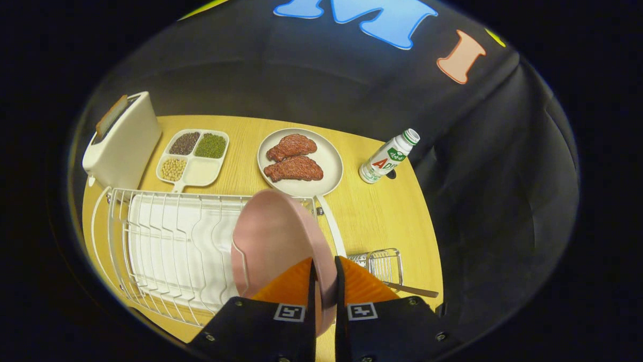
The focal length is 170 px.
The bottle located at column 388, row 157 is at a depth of 369 millimeters.
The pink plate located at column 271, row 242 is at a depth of 204 millimeters.
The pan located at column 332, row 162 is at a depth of 438 millimeters.
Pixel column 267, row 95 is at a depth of 410 millimeters.
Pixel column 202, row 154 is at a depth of 314 millimeters.
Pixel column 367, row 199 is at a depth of 433 millimeters.
